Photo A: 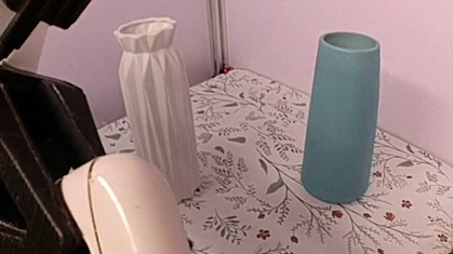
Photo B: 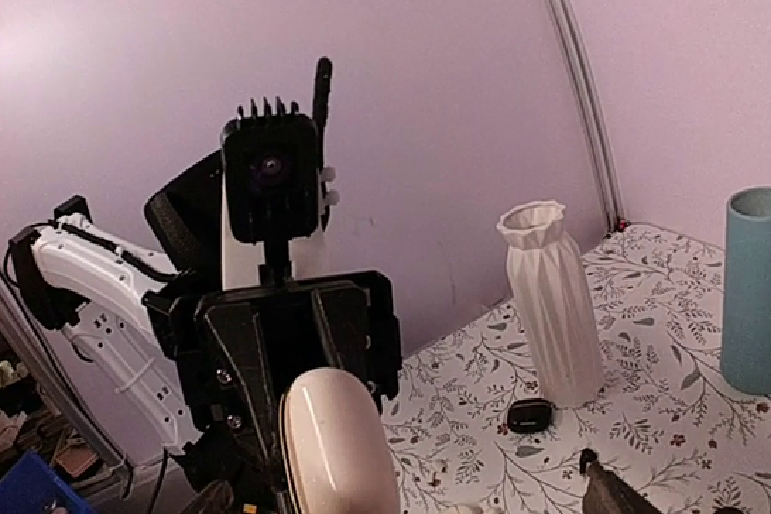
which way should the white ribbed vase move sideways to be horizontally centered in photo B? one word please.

left

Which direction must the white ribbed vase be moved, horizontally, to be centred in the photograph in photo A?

right

